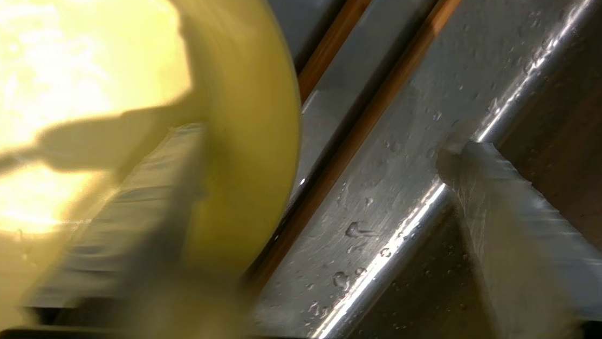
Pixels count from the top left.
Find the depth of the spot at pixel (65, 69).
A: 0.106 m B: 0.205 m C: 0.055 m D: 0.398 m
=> A
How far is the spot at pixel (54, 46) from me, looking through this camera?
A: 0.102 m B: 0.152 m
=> A
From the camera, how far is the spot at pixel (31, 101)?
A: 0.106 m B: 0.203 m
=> A
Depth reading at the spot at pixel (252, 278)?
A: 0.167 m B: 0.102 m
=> A
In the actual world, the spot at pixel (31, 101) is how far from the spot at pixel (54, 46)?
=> 0.019 m
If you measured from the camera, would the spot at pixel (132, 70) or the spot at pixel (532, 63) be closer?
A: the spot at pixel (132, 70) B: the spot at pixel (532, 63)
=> A
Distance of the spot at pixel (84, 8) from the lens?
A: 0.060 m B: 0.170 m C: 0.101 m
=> C
